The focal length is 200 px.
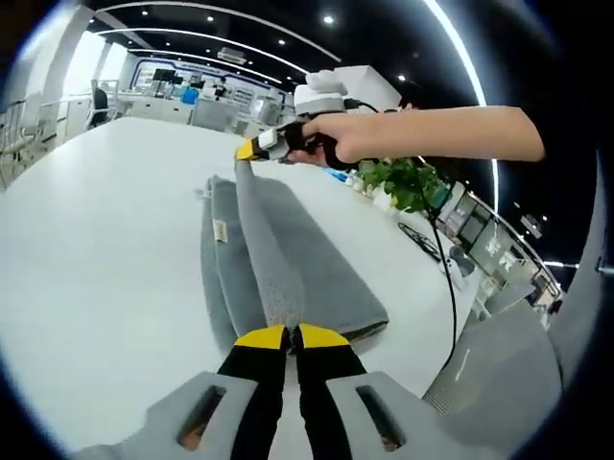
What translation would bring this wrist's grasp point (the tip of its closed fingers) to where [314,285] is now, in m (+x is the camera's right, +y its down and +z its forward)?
(0.019, 0.009, 0.105)

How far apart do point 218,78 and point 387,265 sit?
685.9 centimetres

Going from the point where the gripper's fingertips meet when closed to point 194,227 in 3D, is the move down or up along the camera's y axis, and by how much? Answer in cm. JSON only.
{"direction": "up", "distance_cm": 5.8}

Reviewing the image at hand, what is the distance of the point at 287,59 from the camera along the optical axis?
3.856m

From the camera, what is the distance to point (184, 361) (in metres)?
0.107

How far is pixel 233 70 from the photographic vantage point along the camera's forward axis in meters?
4.556

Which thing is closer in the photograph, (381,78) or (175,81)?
(381,78)

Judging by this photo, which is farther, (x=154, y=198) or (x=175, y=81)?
(x=175, y=81)

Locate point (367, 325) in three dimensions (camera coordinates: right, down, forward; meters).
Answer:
(0.075, 0.101, 0.198)

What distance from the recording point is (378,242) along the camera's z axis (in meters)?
0.485

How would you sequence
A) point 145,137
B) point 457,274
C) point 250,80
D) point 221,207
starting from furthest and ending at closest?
point 250,80 > point 457,274 > point 145,137 > point 221,207

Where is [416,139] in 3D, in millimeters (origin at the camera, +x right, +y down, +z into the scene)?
(114, -92, 159)

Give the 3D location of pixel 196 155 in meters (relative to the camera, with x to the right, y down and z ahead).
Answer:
(-0.276, -0.207, 0.464)

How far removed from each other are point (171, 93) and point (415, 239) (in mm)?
6270

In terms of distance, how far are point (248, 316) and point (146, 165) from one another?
1.220 ft

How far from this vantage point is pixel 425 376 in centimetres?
17.2

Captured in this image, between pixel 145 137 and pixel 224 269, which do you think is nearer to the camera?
pixel 224 269

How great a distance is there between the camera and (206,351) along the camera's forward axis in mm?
123

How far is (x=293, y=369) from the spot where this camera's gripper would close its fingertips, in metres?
0.064

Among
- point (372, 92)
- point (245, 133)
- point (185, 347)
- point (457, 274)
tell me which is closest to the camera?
point (185, 347)

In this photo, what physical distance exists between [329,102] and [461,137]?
0.547ft

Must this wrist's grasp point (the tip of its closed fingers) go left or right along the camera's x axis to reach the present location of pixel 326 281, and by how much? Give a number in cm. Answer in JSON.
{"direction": "right", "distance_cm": 3.6}

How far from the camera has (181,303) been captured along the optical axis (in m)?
0.147

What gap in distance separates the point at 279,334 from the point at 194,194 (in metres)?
0.292

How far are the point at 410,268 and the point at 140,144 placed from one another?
0.778 meters

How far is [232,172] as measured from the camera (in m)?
0.462

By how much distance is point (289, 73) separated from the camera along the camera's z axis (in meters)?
4.943
